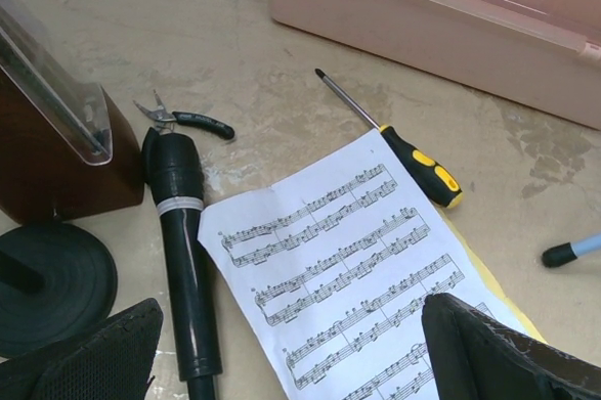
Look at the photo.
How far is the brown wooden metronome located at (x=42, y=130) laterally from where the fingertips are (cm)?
left by 17.2 centimetres
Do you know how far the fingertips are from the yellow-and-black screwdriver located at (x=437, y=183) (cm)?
~28.3 centimetres
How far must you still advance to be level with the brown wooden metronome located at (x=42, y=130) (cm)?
~15.5 centimetres
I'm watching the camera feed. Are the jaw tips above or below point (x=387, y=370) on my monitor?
above
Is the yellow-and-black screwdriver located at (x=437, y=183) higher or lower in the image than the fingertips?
higher
